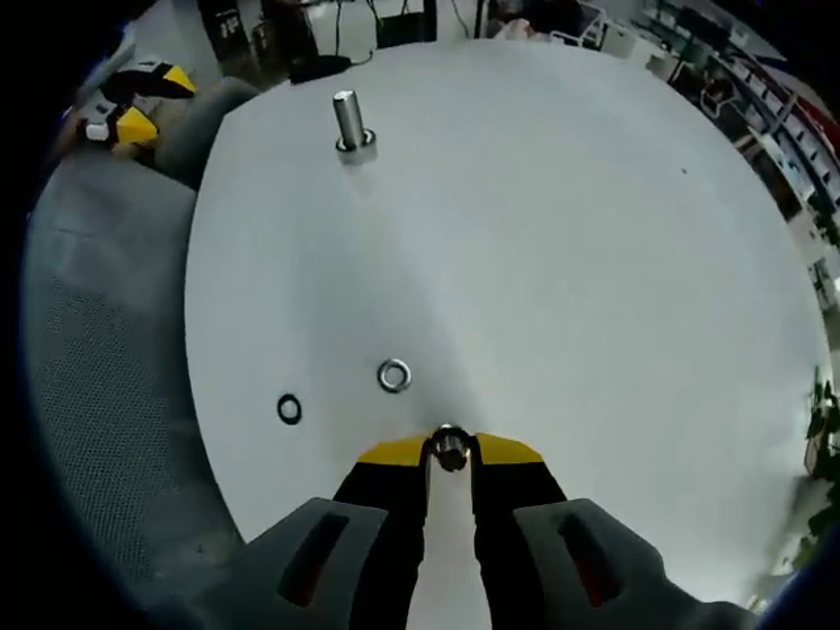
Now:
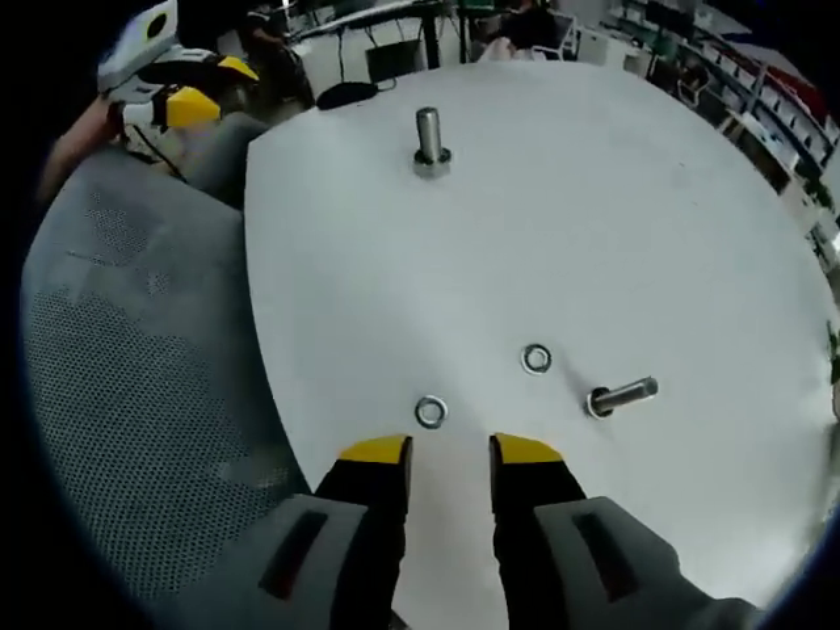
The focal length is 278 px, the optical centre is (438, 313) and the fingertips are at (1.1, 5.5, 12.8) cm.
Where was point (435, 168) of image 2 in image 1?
[356, 154]
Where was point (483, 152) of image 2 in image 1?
[421, 135]
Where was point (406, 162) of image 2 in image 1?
[333, 144]
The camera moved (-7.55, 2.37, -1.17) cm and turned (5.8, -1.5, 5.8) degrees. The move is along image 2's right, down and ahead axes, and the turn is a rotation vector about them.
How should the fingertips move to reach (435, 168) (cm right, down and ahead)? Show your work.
Match in image 1: (356, 154)
Lens distortion: too large to triangulate
Estimated depth ≈ 22.9 cm
Right of the camera ≈ -0.3 cm
Down from the camera ≈ -13.2 cm
Offset = (right, down, depth) - fingertips = (-0.3, -13.2, 22.9) - (1.1, 5.5, 12.8) = (-1.4, -18.7, 10.1) cm
Between the fingers? no
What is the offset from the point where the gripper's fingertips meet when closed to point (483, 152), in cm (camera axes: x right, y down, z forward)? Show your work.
Match in image 1: (421, 135)
Lens distortion: too large to triangulate
Estimated depth ≈ 25.5 cm
Right of the camera ≈ 4.8 cm
Down from the camera ≈ -16.9 cm
Offset = (right, down, depth) - fingertips = (4.8, -16.9, 25.5) - (1.1, 5.5, 12.8) = (3.7, -22.4, 12.7) cm
Between the fingers? no
